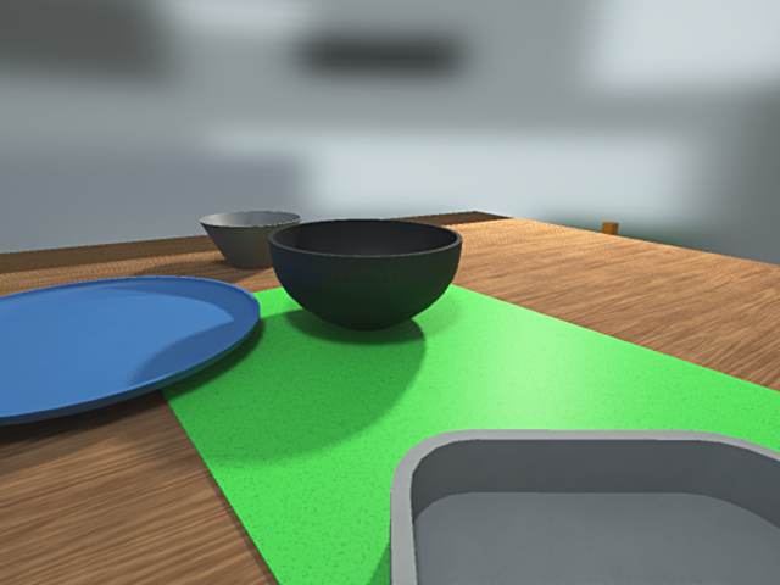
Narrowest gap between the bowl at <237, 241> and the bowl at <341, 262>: 101 millimeters
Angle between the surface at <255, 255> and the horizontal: 63 deg
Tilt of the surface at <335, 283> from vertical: 10 deg
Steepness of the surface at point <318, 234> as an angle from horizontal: 85 deg
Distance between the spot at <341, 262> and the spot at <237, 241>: 259 millimeters
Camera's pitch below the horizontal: 19 deg
